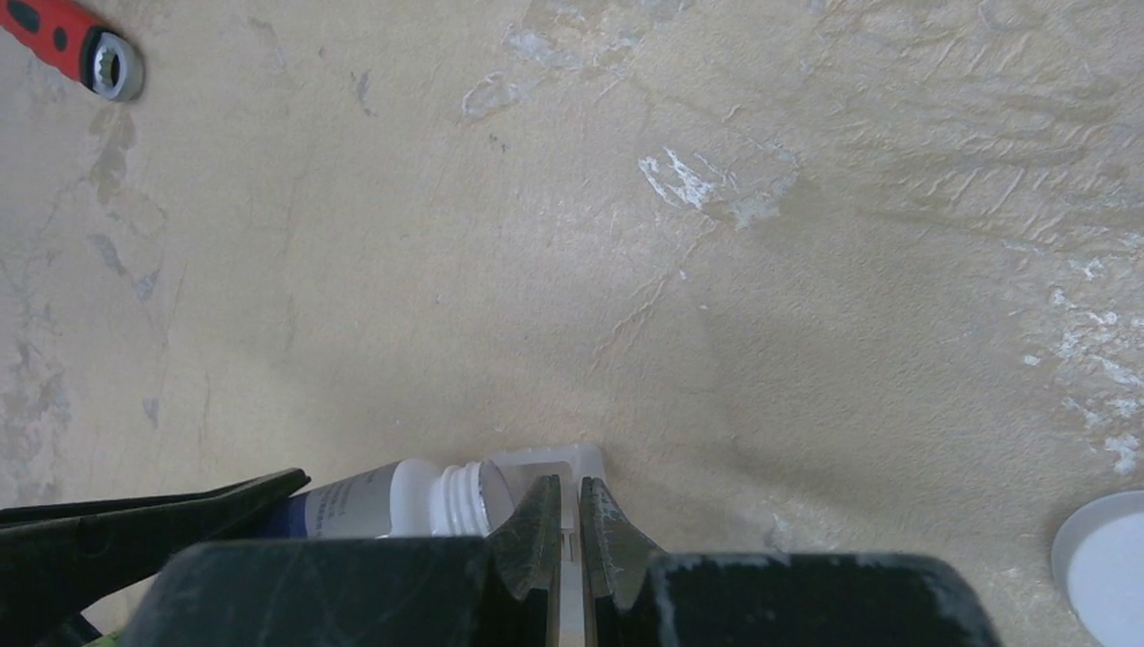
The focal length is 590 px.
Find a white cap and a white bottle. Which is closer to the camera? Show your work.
White cap: pixel (1098, 545), depth ≈ 13.2 cm
White bottle: pixel (406, 499), depth ≈ 16.4 cm
Depths: 13.2 < 16.4
Closer to the camera: white cap
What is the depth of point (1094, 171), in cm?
13.4
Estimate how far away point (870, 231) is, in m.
0.157
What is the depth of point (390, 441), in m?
0.247
